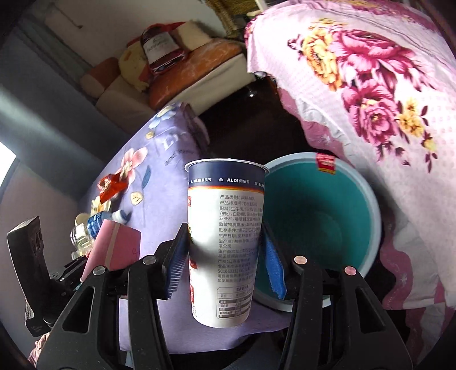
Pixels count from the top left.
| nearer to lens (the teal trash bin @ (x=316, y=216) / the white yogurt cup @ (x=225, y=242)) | the white yogurt cup |
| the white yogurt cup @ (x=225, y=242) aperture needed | 46 millimeters |
